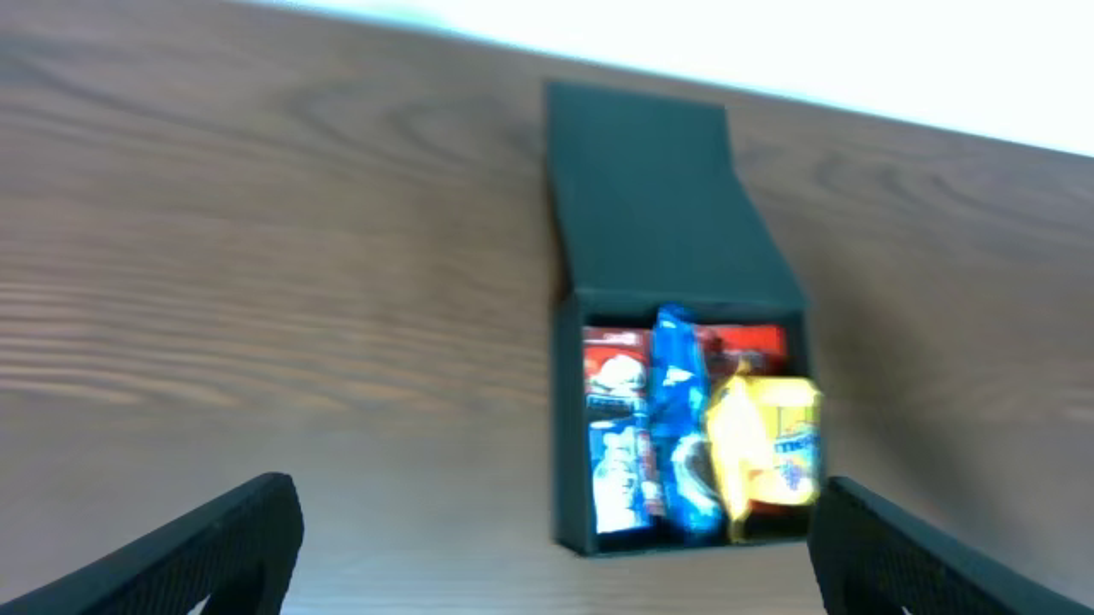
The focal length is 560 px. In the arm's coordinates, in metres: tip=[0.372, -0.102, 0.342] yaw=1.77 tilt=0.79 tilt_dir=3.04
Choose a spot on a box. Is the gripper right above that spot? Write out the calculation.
Box: pixel (662, 231)
Going straight down, the gripper lands at: (417, 478)
Offset right in the image ≈ 0.184 m
Offset up in the image ≈ 0.202 m
Image right, in the arm's axes = (cos(yaw), sin(yaw)) = (cos(1.77), sin(1.77)) = (-0.198, 0.980)
Image up, in the arm's axes = (-sin(yaw), cos(yaw)) = (-0.980, -0.198)
Move = offset right * image right + offset up * image up = 0.184 * (-0.198, 0.980) + 0.202 * (-0.980, -0.198) = (-0.234, 0.140) m
Target = tip + move = (0.372, -0.102) + (-0.234, 0.140) = (0.138, 0.038) m
Length of the move = sqrt((-0.234)^2 + 0.140^2) = 0.273 m
Lined up (within 0.02 m)? 0.273 >= 0.02, so no
